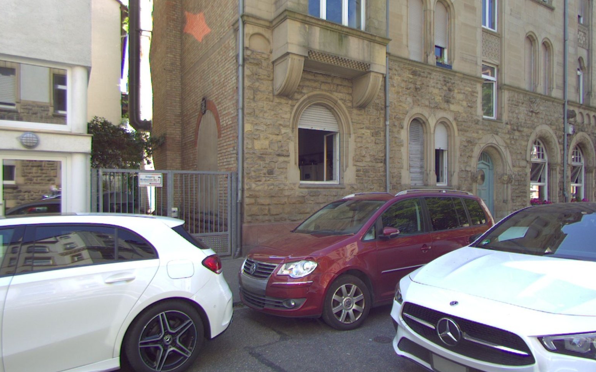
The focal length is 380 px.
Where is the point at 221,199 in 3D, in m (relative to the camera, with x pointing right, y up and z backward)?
(-1.96, -0.34, -9.74)

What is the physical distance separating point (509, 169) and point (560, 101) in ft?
16.3

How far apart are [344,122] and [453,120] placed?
4.69 m

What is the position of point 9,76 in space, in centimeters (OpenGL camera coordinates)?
(-699, 255, -921)

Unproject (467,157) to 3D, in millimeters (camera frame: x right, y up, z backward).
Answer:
(5918, 959, -13187)

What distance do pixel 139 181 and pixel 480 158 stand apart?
1206cm

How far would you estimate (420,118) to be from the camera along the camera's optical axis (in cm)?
1203

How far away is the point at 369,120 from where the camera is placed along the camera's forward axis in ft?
35.3

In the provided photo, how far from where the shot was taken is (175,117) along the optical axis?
13292 millimetres

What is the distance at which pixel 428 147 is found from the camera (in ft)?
39.8

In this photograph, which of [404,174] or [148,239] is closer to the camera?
[148,239]

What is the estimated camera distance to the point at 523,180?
1507cm

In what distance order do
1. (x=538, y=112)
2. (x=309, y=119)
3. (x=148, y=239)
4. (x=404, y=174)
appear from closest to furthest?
(x=148, y=239) → (x=309, y=119) → (x=404, y=174) → (x=538, y=112)

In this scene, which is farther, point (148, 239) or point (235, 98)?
point (235, 98)

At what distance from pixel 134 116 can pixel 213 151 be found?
6540mm

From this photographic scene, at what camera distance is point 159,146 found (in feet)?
44.9

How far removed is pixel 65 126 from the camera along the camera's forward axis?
6940 mm

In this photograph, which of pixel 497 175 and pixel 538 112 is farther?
pixel 538 112

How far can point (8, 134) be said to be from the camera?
6374mm

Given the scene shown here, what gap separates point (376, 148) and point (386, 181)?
3.28 feet

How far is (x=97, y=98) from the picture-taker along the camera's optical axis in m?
20.8

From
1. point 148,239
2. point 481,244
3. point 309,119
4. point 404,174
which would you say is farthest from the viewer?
point 404,174

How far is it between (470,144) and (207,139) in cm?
896
